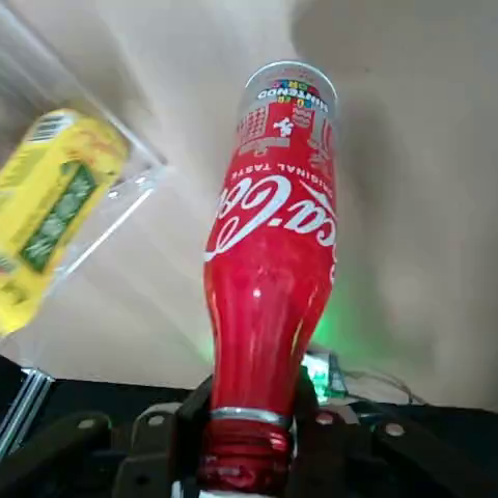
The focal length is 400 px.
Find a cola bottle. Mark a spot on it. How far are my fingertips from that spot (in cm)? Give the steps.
Where the fingertips would meet: at (262, 385), depth ≈ 15.6 cm
Cola bottle: at (271, 260), depth ≈ 13.6 cm
Forward = object depth - fingertip depth = 13.6 - 15.6 = -2.0 cm
Right of the fingertips ≈ 0.4 cm
Down from the fingertips ≈ -4.9 cm
Straight-line distance = √(forward² + right² + down²) = √((-2.0)² + 0.4² + (-4.9)²) = 5.3 cm
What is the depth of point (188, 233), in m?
0.45
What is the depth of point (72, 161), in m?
0.29
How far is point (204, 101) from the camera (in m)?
0.31
